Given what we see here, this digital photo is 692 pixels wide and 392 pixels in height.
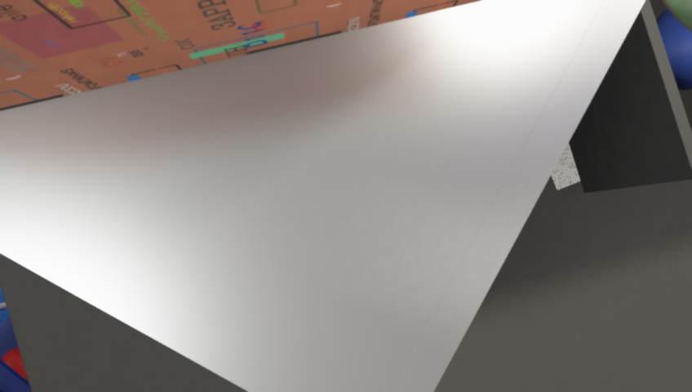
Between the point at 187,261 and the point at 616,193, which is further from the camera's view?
the point at 616,193

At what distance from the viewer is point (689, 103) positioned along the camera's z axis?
0.57 metres

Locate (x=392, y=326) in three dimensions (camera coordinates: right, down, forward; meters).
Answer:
(0.020, 0.057, 0.277)

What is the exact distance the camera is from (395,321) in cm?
27.7

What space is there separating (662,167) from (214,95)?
0.31 metres

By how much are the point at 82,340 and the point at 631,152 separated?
1.533ft

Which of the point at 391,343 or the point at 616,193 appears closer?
the point at 391,343

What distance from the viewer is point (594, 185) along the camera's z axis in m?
0.54

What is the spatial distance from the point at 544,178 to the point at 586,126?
0.881ft

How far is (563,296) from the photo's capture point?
0.56 metres

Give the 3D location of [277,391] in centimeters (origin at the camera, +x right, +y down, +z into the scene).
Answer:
(-3.0, 8.4, 27.4)

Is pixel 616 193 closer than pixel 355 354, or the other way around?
pixel 355 354

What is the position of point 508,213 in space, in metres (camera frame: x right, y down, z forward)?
(0.072, 0.008, 0.280)

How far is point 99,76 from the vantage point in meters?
0.26

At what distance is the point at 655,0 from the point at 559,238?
23.1 centimetres

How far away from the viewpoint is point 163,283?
0.902 feet

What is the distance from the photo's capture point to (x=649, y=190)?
567 millimetres

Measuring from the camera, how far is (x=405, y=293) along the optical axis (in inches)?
10.94

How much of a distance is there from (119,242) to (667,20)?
46.5 cm

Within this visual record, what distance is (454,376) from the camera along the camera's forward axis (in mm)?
554

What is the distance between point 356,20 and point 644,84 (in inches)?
9.61
